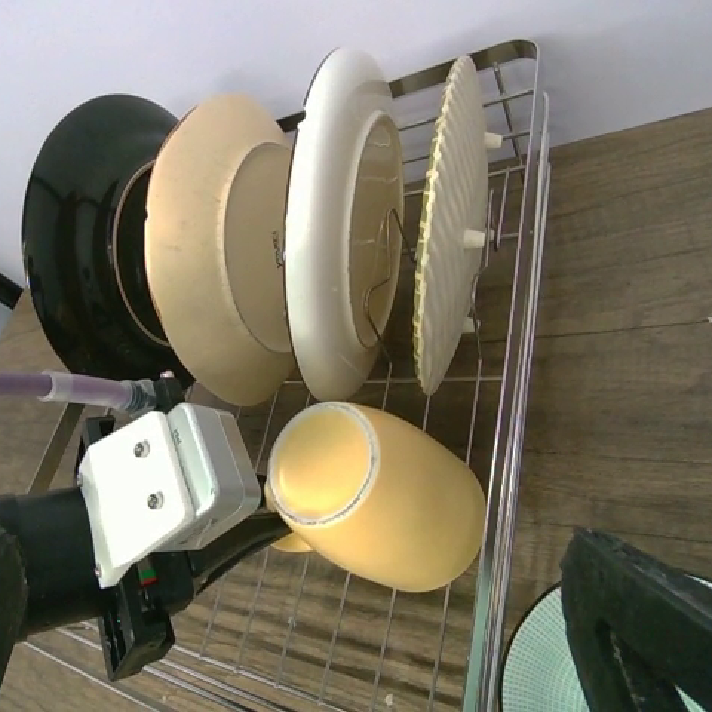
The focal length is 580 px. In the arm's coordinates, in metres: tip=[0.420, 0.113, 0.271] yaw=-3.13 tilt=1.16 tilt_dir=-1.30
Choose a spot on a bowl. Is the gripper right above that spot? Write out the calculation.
Bowl: at (539, 669)
Where the gripper would land: (552, 701)
Offset right in the image ≈ -0.002 m
Offset up in the image ≈ 0.012 m
Image right, in the arm's axes = (cos(yaw), sin(yaw)) = (cos(-3.13), sin(-3.13)) = (-1.000, -0.012)
Image up, in the arm's axes = (-sin(yaw), cos(yaw)) = (0.012, -1.000)
Move = offset right · image right + offset up · image up = -0.002 · (-1.000, -0.012) + 0.012 · (0.012, -1.000) = (0.002, -0.012) m
Target = tip + move = (0.420, 0.113) + (0.002, -0.012) = (0.422, 0.101) m
Distance to move = √(0.002² + (-0.012)²) = 0.012 m
Lined up (within 0.02 m)? 0.012 < 0.02, so yes
